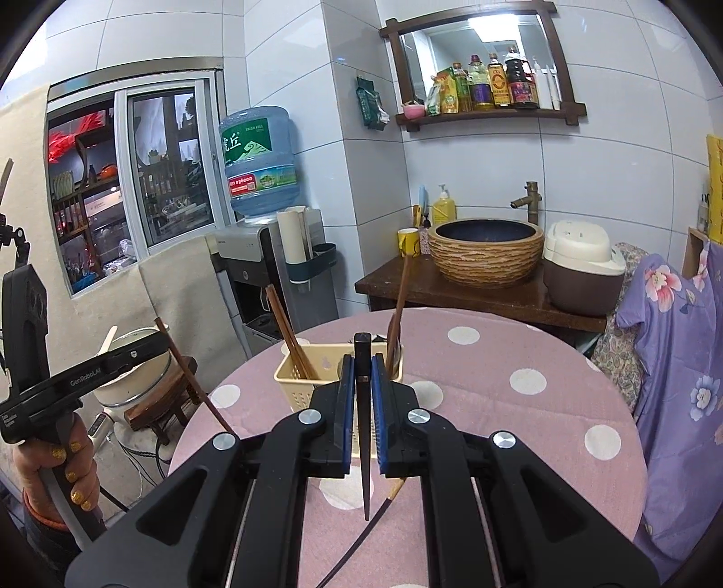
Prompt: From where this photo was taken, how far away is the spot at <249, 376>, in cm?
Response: 54.1

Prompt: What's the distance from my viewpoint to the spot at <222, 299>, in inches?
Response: 41.7

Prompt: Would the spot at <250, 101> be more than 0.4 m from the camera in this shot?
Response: Yes.

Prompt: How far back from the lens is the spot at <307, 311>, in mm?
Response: 1022

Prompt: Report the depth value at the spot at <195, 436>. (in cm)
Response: 38.5

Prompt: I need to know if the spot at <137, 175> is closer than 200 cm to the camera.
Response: Yes.

